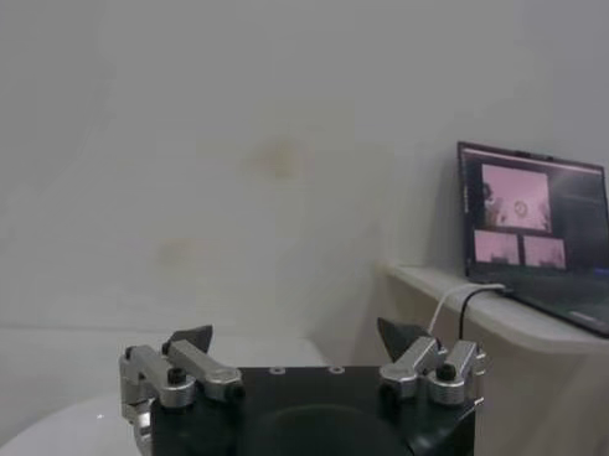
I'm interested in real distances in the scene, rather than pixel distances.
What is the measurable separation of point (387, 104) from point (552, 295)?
416 mm

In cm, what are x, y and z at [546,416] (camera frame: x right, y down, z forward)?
(52.9, 41.5, 91.6)

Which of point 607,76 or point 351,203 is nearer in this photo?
point 351,203

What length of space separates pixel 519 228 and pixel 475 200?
0.340 feet

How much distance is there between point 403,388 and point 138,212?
0.593m

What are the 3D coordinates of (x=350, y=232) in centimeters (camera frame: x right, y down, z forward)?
(8.4, 0.8, 76.8)

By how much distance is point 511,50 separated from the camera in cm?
83.3

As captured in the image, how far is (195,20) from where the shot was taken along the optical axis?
2.105 feet

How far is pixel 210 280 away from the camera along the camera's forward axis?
27.49 inches

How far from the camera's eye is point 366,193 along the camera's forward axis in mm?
770

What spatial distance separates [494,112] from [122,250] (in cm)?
74.9

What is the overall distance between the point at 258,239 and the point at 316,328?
0.206m

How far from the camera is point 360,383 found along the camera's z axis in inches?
6.34

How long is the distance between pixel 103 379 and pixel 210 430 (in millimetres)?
463

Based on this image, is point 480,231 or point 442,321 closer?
point 442,321

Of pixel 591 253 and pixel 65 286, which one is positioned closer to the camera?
pixel 65 286

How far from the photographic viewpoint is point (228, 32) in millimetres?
660

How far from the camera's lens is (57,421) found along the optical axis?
395 mm

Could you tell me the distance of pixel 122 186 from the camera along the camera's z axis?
64.4 cm

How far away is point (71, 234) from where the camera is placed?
2.058ft

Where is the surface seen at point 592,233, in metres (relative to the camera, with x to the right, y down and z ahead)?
(0.582, 0.012, 0.860)

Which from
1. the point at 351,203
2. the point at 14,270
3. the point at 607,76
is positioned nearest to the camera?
the point at 14,270

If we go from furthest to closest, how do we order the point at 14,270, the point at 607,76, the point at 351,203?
1. the point at 607,76
2. the point at 351,203
3. the point at 14,270
